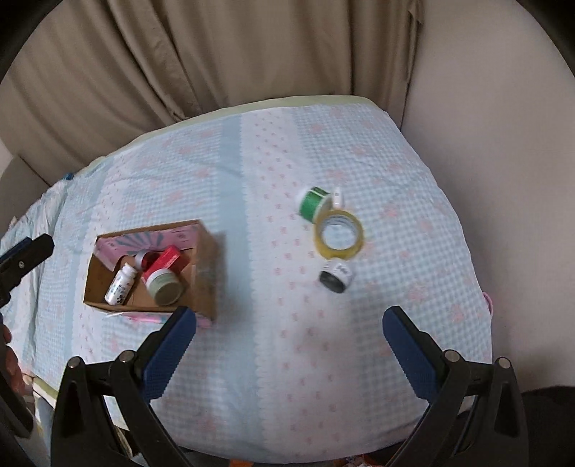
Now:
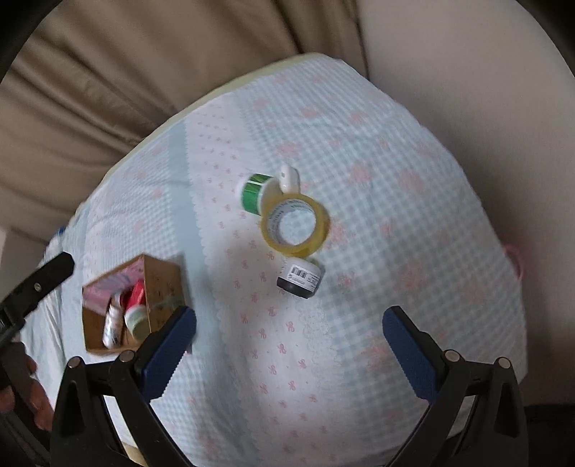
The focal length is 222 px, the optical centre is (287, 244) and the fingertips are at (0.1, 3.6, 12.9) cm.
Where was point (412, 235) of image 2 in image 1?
[420, 263]
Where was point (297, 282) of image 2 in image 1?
[339, 276]
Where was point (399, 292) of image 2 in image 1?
[407, 301]
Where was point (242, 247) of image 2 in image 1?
[287, 242]
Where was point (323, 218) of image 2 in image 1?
[361, 236]
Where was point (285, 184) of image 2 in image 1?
[337, 202]
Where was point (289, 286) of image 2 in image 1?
[330, 279]
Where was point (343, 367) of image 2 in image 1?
[359, 352]
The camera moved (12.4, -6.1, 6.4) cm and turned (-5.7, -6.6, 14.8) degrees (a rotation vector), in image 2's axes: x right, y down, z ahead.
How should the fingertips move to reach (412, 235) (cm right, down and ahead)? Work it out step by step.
In image 1: (420, 263)
Lens distortion: too large to triangulate
Depth by eye ≈ 29.6 cm
Right of the camera ≈ 18.8 cm
Down from the camera ≈ -1.4 cm
Offset = (right, down, depth) - fingertips = (18.8, -1.4, 29.6) - (0.1, 3.6, 12.9) = (18.7, -5.0, 16.7) cm
Between the fingers? no
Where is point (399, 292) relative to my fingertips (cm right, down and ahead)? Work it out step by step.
In image 1: (407, 301)
Lens distortion: too large to triangulate
Depth by eye ≈ 28.0 cm
Right of the camera ≈ 15.9 cm
Down from the camera ≈ 6.8 cm
Offset = (right, down, depth) - fingertips = (15.9, 6.8, 28.0) - (0.1, 3.6, 12.9) = (15.8, 3.2, 15.1) cm
Between the fingers? no
